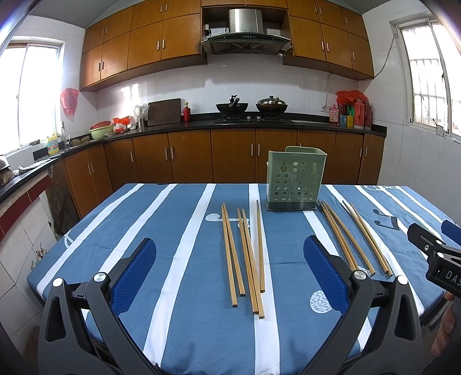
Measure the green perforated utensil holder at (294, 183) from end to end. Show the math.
Physical size ≈ 15.6 cm
Endpoints: (295, 211), (297, 146)
Size in the image = sqrt((297 - 295)^2 + (211 - 146)^2) = 65 px
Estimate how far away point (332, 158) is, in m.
1.519
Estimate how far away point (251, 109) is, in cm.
188.5
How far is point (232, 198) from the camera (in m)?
0.479
